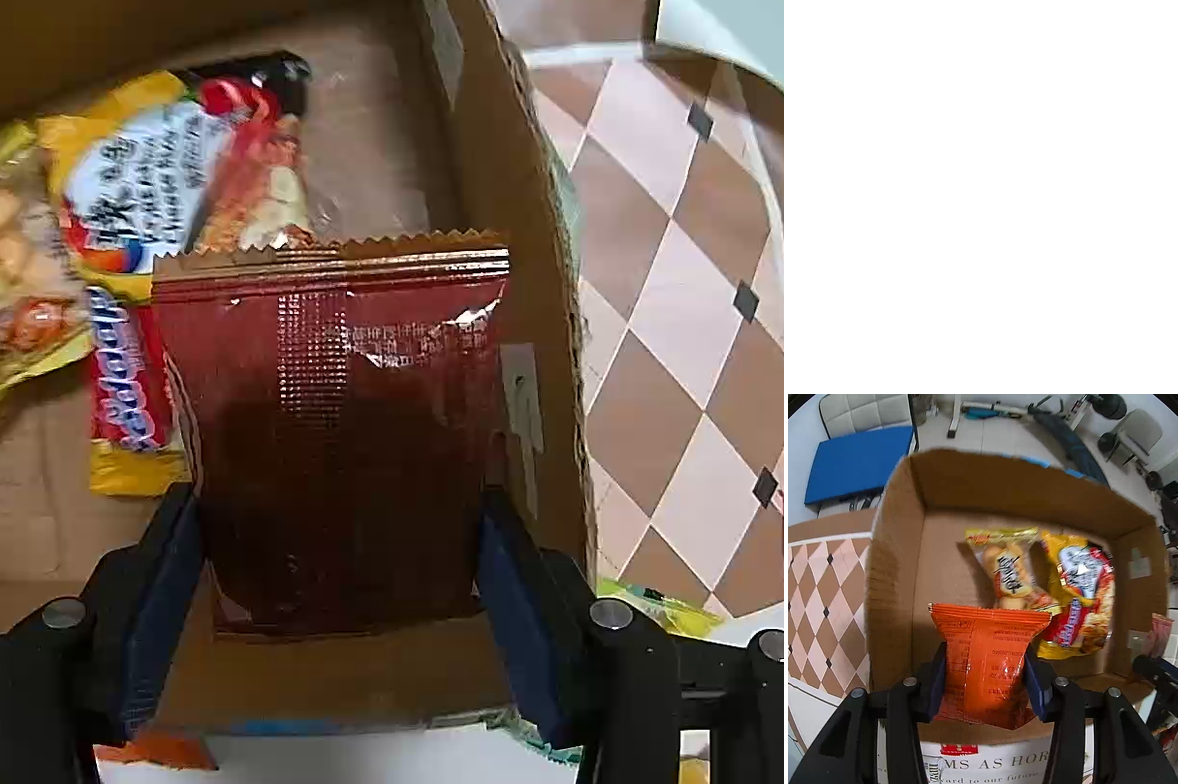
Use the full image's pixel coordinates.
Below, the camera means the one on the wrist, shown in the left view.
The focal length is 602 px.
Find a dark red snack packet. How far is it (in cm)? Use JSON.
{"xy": [340, 432], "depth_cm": 10.0}
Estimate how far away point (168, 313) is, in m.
0.099
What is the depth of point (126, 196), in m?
0.216
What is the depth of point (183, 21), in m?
0.234
